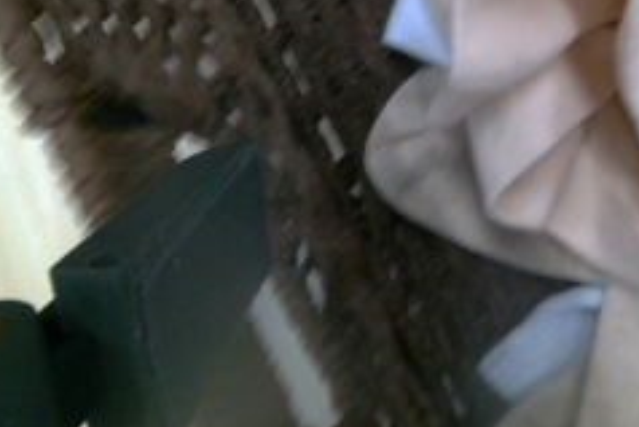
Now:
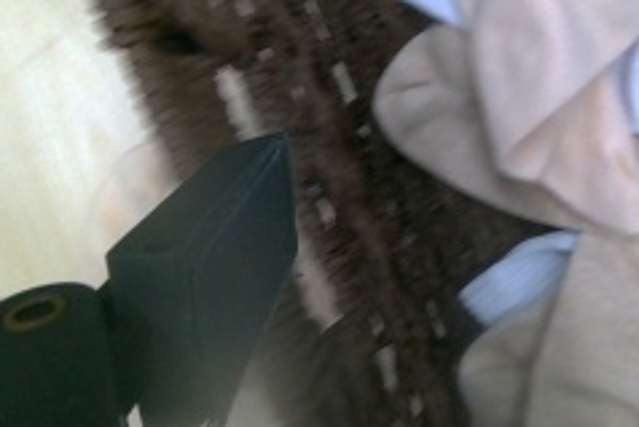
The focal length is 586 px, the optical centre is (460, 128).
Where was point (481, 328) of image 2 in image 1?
[507, 405]
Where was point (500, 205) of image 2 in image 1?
[514, 262]
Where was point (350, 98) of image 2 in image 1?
[338, 155]
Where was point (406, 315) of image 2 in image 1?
[418, 402]
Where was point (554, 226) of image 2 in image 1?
[576, 281]
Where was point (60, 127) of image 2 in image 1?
[24, 213]
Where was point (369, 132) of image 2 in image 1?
[362, 191]
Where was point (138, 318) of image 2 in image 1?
on the gripper
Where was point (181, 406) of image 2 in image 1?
on the gripper
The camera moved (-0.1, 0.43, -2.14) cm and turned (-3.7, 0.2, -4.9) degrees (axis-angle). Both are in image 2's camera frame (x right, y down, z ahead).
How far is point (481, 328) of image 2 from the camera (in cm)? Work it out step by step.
Same point in image 1: (507, 405)
Lens distortion: small
With the camera's turn undone = (507, 405) rotated by (3.7, -0.2, 4.9) degrees = (482, 363)
Parallax in y = 363 - 328 = 35 px
Pixels from centre = 363 - 128 = 235 px
Depth = (focal length × move down - pixels from centre × move ahead) / parallax = (586 × 0.43 - 235 × (-2.14)) / 35 = (251.98 - (-502.9)) / 35 = 754.88 / 35 = 21.6 cm
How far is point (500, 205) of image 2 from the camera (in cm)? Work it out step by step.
Same point in image 1: (514, 262)
Lens distortion: small
With the camera's turn undone = (514, 262) rotated by (3.7, -0.2, 4.9) degrees = (501, 227)
Parallax in y = 227 - 205 = 22 px
Pixels from centre = 227 - 128 = 99 px
Depth = (focal length × move down - pixels from centre × move ahead) / parallax = (586 × 0.43 - 99 × (-2.14)) / 22 = (251.98 - (-211.86)) / 22 = 463.84 / 22 = 21.1 cm
